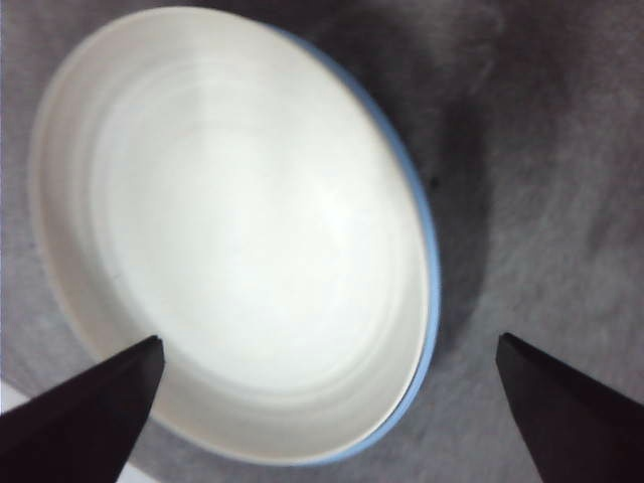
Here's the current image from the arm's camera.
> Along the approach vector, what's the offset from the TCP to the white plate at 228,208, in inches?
4.3
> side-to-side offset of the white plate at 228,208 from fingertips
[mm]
left by 50
